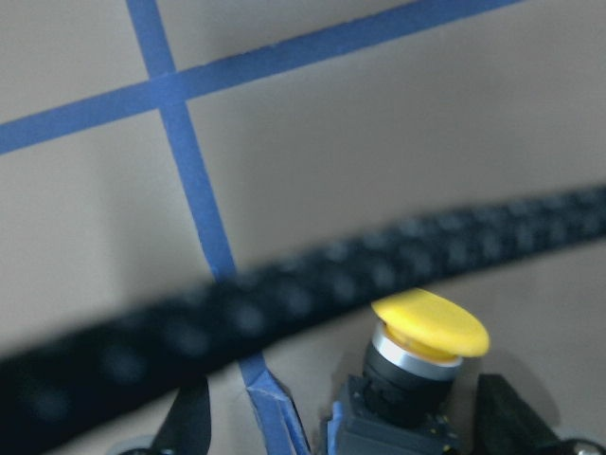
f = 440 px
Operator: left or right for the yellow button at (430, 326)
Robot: right
